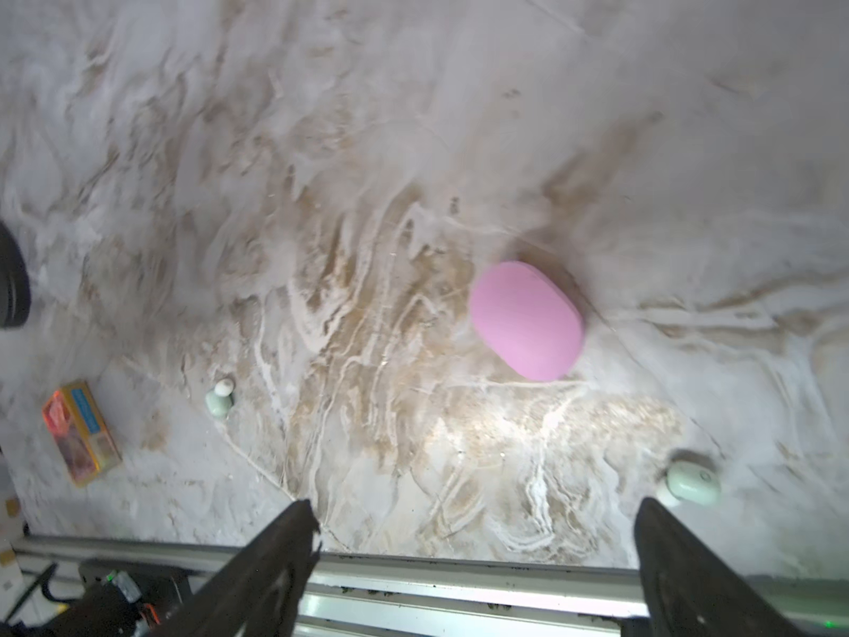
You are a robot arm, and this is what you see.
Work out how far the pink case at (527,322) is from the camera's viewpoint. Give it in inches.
Maybe 6.6 in.
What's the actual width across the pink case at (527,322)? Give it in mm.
About 59 mm, judging by the image.
